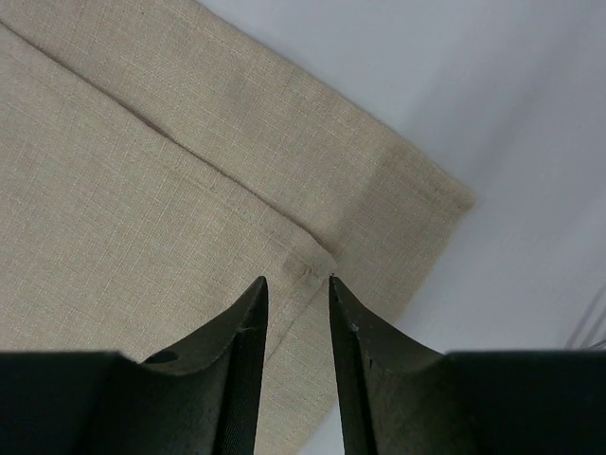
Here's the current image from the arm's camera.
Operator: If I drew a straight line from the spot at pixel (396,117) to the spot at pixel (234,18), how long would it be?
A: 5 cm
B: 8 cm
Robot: B
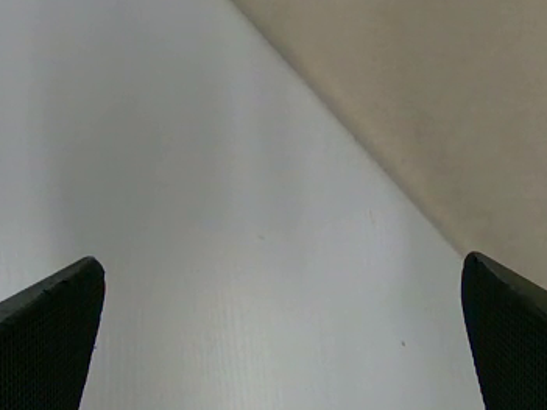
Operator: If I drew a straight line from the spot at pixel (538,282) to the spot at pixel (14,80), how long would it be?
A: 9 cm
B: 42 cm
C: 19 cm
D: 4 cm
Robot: B
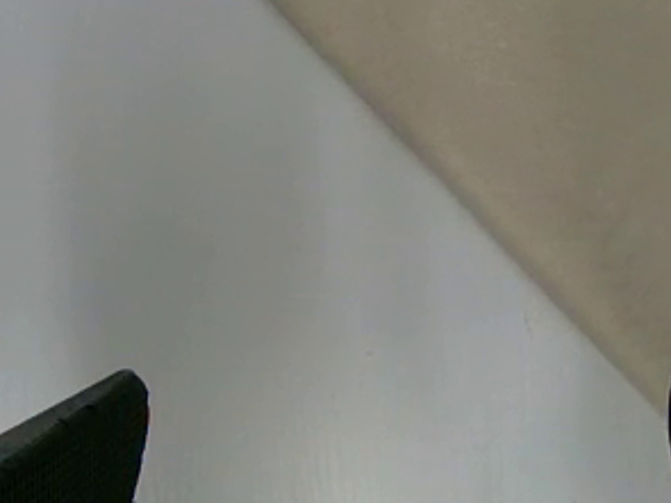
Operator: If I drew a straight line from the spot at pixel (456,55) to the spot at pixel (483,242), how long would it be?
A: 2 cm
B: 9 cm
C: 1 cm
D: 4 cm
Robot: B
